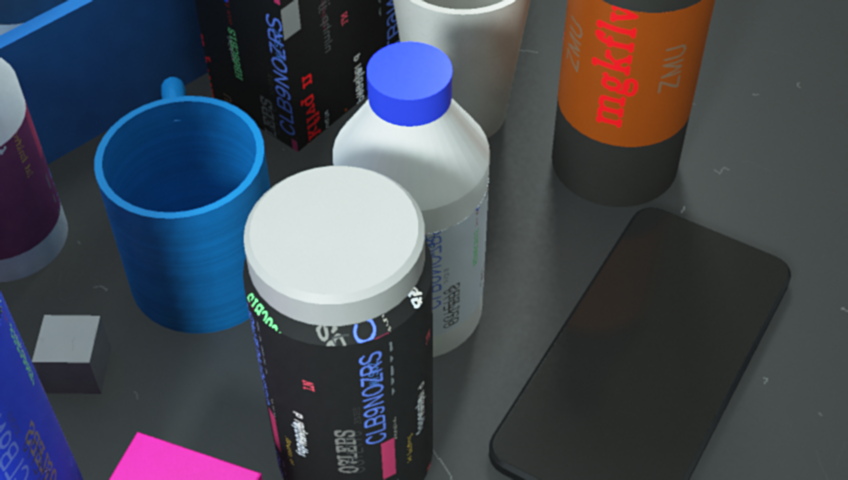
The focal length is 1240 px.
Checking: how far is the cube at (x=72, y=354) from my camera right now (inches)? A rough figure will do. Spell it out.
Twenty inches.
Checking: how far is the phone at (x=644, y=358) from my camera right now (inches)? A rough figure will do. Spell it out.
Twenty inches.
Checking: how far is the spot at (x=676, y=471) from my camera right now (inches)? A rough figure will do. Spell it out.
Nineteen inches.
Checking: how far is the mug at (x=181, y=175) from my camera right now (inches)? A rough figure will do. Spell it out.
Twenty-one inches.
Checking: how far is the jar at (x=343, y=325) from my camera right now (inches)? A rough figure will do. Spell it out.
Fifteen inches.
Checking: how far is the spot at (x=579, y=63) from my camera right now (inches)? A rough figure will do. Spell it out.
Twenty-one inches.
